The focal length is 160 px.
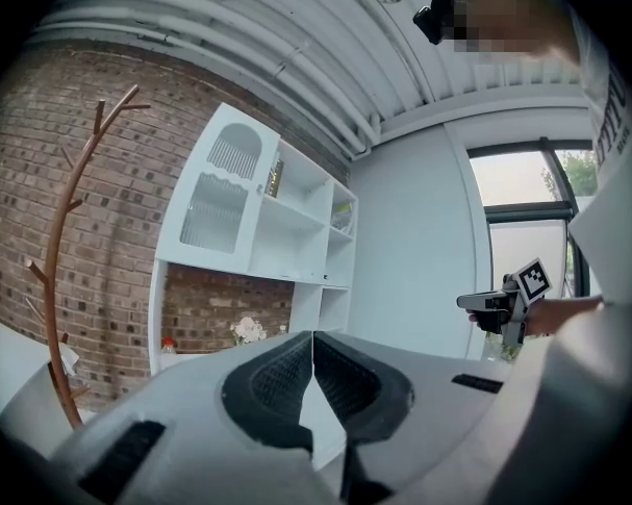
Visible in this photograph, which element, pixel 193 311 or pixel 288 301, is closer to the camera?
pixel 193 311

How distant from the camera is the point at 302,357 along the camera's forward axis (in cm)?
9.2

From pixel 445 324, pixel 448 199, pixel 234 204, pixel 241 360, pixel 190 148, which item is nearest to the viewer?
pixel 241 360

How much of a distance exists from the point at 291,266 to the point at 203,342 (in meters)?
0.656

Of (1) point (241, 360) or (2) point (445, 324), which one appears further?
(2) point (445, 324)

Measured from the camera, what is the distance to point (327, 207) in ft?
2.915

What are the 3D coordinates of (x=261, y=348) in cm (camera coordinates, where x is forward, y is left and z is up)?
(8.0, 3.1, -5.6)

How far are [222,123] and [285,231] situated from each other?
0.646m

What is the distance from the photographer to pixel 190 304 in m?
0.615

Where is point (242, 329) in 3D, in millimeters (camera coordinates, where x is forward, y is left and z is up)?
(616, 328, -344)

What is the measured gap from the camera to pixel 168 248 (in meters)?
0.351

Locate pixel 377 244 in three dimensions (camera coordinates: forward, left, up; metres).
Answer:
(1.291, -0.523, 0.072)

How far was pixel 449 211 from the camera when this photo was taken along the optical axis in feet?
3.049

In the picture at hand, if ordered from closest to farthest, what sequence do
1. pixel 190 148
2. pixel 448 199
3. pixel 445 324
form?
pixel 190 148 → pixel 445 324 → pixel 448 199

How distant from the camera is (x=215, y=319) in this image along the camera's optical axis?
0.693 m

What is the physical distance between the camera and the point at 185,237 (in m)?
0.391

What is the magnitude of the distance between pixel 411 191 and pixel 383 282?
31.50 inches

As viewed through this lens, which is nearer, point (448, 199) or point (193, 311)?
point (193, 311)

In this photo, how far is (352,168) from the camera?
5.526 feet

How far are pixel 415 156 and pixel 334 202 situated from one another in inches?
35.93

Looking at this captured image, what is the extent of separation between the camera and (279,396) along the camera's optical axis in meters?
0.066

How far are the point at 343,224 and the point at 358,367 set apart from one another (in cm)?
106.0

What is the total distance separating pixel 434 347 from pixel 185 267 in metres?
1.529
